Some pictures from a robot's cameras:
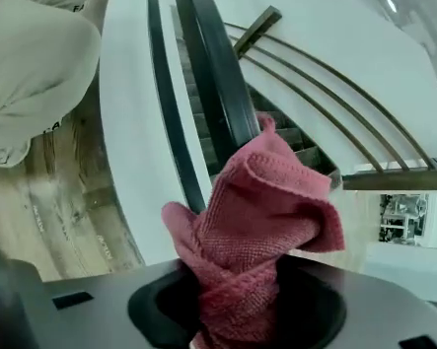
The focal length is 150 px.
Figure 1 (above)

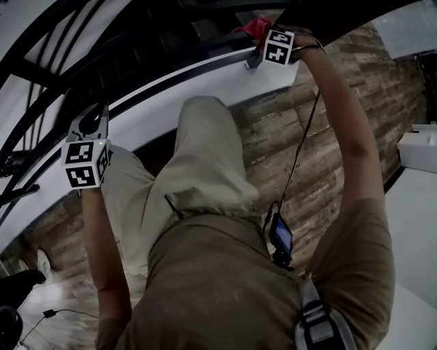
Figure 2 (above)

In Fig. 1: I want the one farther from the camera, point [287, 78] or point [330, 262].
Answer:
point [287, 78]
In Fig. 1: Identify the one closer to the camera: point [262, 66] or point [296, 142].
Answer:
point [296, 142]
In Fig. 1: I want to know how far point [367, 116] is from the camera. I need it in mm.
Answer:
898 millimeters
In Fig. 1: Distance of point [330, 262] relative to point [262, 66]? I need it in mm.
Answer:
2464 millimeters
